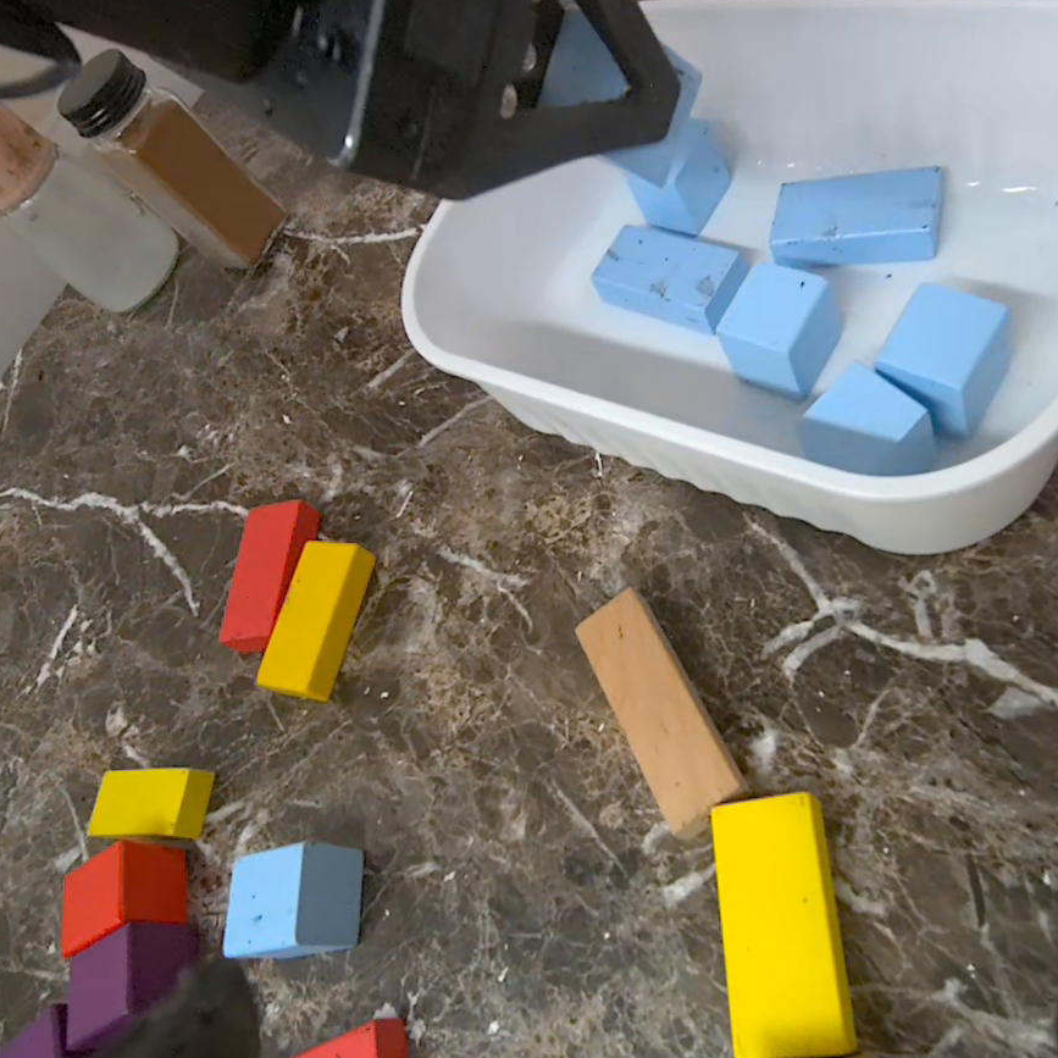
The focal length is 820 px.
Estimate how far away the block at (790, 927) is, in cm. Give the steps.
Physical size ≈ 3.1 cm
Opposite edges: (723, 936), (837, 922)
Size in the image = √((837 - 723)² + (936 - 922)²) = 115 px
Depth = focal length × physical size / size in the image = 820 × 3.1 / 115 = 22.1 cm
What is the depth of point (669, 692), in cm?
26.0
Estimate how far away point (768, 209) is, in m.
0.342
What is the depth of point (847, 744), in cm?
24.7
